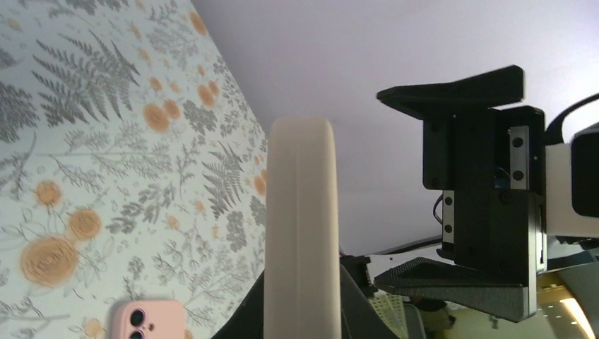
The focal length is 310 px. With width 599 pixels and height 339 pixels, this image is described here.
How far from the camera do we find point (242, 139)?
1.992 feet

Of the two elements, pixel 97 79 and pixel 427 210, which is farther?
pixel 427 210

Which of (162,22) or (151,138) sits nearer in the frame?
(151,138)

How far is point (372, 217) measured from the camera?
870 mm

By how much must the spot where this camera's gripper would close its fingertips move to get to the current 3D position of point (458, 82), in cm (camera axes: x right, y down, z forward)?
(8.3, -8.0, 6.7)

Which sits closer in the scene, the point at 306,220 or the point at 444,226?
the point at 306,220

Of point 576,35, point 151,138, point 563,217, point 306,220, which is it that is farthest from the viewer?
point 576,35

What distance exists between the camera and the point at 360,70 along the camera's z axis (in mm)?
681

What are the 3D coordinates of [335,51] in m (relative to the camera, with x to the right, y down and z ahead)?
(0.075, -0.257, 0.668)

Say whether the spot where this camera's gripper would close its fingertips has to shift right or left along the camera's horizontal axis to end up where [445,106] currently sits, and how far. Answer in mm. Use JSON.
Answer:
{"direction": "right", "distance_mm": 82}

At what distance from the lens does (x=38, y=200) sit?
0.815 ft

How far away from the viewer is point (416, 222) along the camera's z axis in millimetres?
859

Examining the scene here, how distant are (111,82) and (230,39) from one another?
37.7 centimetres

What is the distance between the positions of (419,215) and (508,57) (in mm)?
434

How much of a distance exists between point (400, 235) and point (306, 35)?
60.2 centimetres

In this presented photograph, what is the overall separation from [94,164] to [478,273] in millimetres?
342

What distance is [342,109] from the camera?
2.388 feet

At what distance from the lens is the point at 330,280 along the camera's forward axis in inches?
1.98

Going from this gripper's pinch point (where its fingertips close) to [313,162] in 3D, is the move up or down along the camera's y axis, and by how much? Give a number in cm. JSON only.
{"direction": "up", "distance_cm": 3.6}

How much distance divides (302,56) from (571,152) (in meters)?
0.59

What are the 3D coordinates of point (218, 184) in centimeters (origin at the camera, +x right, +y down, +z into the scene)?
(-13.0, 2.5, 48.5)

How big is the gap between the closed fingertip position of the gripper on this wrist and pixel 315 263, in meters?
0.05

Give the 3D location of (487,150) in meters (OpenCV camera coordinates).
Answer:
(0.120, -0.012, 0.195)

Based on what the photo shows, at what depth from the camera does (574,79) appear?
62.3cm

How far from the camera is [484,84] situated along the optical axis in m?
0.16

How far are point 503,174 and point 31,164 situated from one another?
35.9 cm

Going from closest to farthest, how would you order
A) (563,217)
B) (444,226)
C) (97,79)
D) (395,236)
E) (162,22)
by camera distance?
(563,217) → (444,226) → (97,79) → (162,22) → (395,236)
